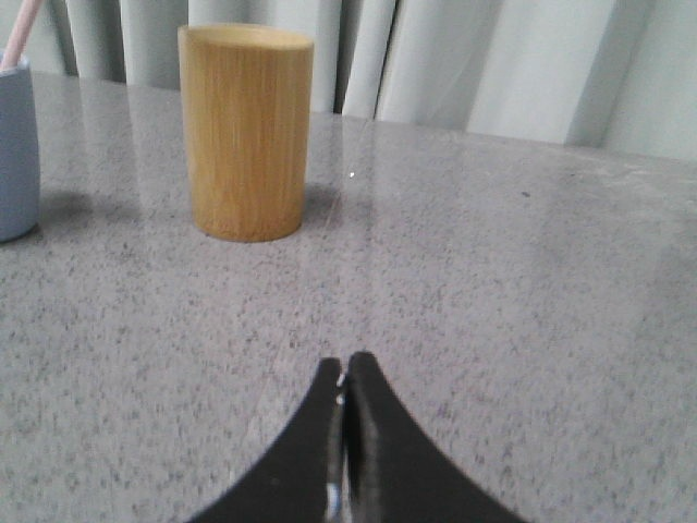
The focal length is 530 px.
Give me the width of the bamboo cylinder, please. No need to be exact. 0.08 meters
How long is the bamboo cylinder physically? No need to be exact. 0.15 meters
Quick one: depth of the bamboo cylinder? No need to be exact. 0.32 meters
